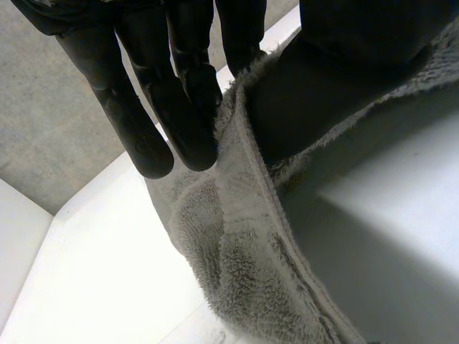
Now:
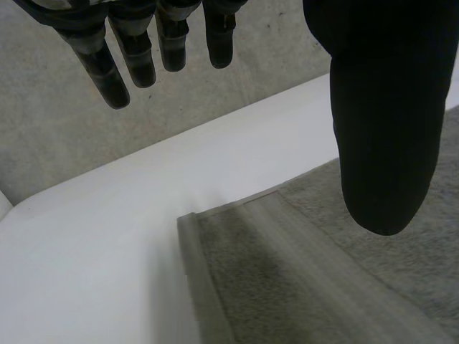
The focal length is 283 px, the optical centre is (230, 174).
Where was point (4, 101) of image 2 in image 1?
[11, 121]
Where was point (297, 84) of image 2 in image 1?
[279, 17]
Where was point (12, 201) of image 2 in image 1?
[51, 211]
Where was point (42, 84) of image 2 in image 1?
[39, 95]
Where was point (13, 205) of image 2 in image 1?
[53, 215]
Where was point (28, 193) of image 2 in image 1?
[62, 201]
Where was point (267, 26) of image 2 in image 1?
out of view
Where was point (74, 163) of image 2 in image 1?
[93, 162]
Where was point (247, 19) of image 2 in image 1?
out of view
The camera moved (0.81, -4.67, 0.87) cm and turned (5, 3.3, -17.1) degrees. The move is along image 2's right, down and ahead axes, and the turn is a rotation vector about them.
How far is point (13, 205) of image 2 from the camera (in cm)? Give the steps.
In image 1: (53, 215)
Lens distortion: small
With the camera's turn undone = (53, 215) rotated by (-5, -3.3, 17.1) degrees = (20, 183)
Disparity in y = 183 - 205 = -22 px
Pixels from centre = 183 - 174 = 9 px
Depth = (focal length * move down - pixels from centre * move ahead) / disparity = (283 * (-4.67) - 9 * 0.87) / (-22) = (-1321.61 - 7.83) / (-22) = -1329.44 / (-22) = 60.4 cm
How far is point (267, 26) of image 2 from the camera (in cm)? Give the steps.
In image 1: out of view, so can't triangulate
Estimated depth ~ 63.7 cm
